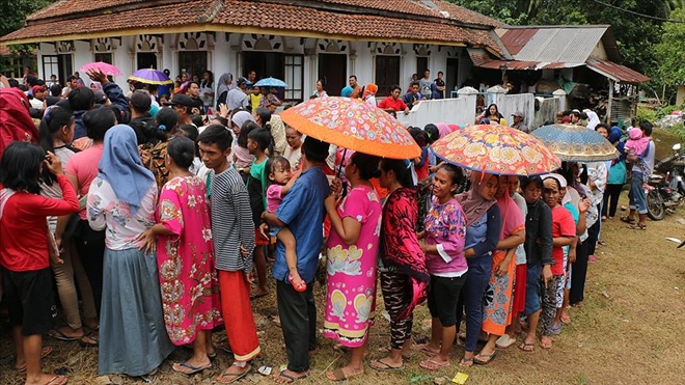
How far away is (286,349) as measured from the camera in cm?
388

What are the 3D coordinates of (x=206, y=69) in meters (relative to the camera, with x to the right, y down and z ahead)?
(-3.01, -2.72, 11.94)

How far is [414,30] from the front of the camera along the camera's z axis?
1509 centimetres

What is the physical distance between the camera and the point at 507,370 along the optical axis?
4238 mm

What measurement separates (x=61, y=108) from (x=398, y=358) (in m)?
3.15

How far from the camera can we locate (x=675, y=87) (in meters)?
32.1

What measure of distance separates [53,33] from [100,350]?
14676 millimetres

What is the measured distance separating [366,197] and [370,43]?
1216cm

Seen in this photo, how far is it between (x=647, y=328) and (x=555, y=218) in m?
1.73

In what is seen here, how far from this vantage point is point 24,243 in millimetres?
3414

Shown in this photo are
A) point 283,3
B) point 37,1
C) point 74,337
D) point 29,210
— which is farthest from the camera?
point 37,1

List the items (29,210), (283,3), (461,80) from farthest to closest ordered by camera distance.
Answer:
(461,80), (283,3), (29,210)

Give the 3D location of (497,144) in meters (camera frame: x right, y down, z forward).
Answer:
(1.08, -0.33, 3.78)

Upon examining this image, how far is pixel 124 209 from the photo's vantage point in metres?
3.53

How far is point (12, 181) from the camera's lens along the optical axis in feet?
10.8

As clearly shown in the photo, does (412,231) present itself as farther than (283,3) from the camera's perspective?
No

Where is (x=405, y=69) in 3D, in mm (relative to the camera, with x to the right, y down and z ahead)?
(1921, -3778, 16562)

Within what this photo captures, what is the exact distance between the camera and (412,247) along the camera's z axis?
12.2ft

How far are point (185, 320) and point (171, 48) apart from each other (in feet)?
34.0

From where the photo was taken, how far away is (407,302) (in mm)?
3932

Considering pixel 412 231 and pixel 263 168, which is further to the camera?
pixel 263 168

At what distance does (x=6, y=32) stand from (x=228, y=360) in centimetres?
2200

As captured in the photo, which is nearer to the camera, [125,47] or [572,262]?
[572,262]
